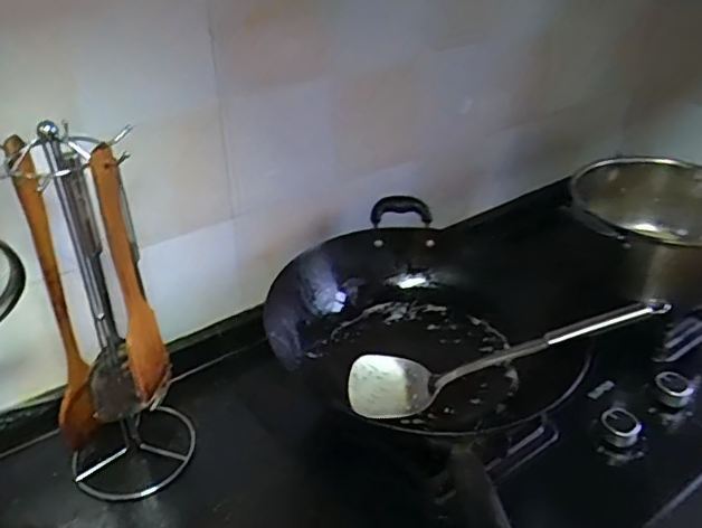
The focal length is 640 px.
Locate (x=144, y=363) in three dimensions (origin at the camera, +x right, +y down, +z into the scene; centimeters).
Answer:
(-21.0, 10.1, 65.4)

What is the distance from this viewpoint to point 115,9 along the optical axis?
70.9 centimetres

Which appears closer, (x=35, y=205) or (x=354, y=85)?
(x=35, y=205)

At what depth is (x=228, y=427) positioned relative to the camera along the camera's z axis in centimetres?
78.4

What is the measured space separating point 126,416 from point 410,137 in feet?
2.39

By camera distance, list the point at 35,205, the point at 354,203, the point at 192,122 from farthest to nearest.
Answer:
the point at 354,203, the point at 192,122, the point at 35,205

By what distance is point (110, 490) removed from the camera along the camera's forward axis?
0.73m

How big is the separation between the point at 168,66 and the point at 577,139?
2.585ft

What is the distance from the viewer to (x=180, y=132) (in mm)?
789

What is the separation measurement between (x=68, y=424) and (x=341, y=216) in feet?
2.90

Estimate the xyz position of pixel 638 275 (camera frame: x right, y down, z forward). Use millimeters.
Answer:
(359, 15, 802)

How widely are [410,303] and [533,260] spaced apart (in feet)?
0.55

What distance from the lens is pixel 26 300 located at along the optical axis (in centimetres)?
70.1

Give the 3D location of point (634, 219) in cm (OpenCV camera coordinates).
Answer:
(43.1, -6.7, 97.8)

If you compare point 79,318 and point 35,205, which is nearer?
point 35,205

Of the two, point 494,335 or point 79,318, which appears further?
point 494,335

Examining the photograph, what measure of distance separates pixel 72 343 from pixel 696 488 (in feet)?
2.31

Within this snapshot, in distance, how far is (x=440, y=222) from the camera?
1402mm

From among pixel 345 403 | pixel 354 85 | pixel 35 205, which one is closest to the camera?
pixel 35 205

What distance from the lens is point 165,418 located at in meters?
0.79

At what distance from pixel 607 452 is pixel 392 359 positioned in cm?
26.5

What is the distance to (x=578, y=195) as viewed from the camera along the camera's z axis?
95.4 centimetres

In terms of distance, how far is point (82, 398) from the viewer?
75.7 centimetres
